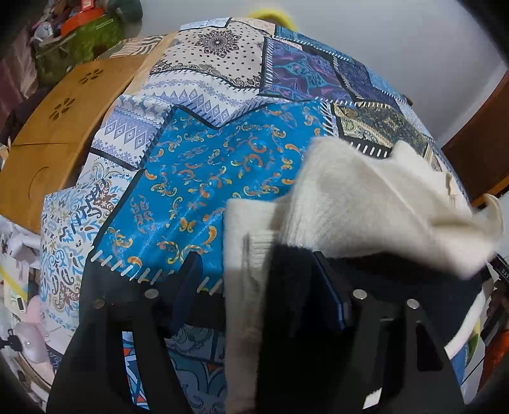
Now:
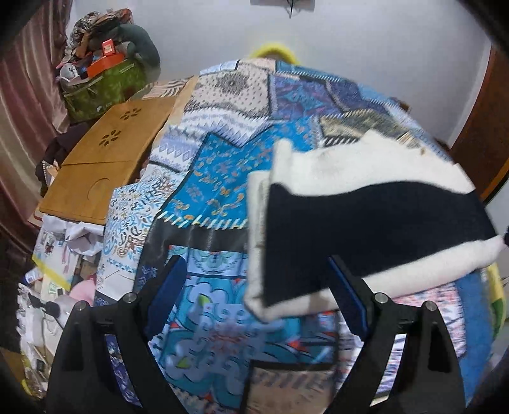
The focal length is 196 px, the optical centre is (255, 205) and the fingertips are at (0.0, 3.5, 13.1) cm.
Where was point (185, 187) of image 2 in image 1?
[129, 201]
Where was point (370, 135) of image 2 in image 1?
[403, 150]
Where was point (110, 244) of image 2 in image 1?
[44, 288]
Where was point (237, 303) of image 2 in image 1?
[211, 395]
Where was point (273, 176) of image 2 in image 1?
[284, 229]
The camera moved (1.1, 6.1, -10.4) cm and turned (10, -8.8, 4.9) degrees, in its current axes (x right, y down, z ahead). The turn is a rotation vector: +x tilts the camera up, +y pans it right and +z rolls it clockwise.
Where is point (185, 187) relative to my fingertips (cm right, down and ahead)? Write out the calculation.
In image 1: (129, 201)
Lens distortion: large, but it mostly cancels out here
Corrected for the turn = (129, 201) rotated by (-10, 8.8, -4.9) degrees = (168, 243)
Parallax in y = 243 - 187 = 56 px
Pixels from centre = 243 - 205 = 38 px
Depth = (focal length * move down - pixels from centre * move ahead) / parallax = (196 * 6.1 - 38 * (-10.4)) / 56 = (1195.6 - (-395.2)) / 56 = 1590.8 / 56 = 28.4 cm
Right of the camera ~ -10.7 cm
Down from the camera ~ -2.8 cm
From the fingertips = (right, down, depth) - fingertips = (-10.7, -2.8, 28.4) - (0.0, 3.5, 13.1) = (-10.7, -6.3, 15.3) cm
Between the fingers? no
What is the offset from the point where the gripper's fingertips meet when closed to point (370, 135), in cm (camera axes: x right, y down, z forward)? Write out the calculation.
In image 1: (403, 150)
Lens distortion: too large to triangulate
Estimated depth ~ 25.7 cm
Right of the camera ~ 18.2 cm
Down from the camera ~ -11.0 cm
From the fingertips = (right, down, depth) - fingertips = (18.2, -11.0, 25.7) - (0.0, 3.5, 13.1) = (18.2, -14.5, 12.6) cm
Between the fingers? no
